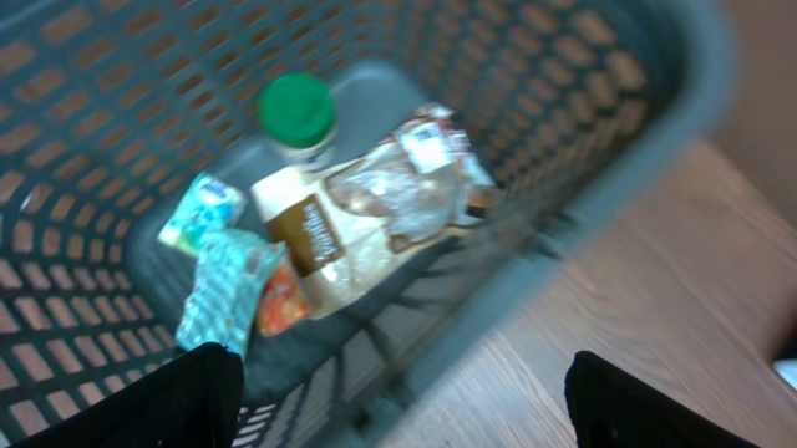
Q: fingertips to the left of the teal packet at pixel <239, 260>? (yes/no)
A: No
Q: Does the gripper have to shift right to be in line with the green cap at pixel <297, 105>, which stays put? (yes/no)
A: No
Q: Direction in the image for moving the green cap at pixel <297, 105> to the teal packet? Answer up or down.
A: Down
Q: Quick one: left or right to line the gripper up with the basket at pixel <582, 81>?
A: Right
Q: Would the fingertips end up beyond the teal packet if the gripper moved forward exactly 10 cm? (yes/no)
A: No
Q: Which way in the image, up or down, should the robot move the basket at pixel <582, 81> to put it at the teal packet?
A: Down
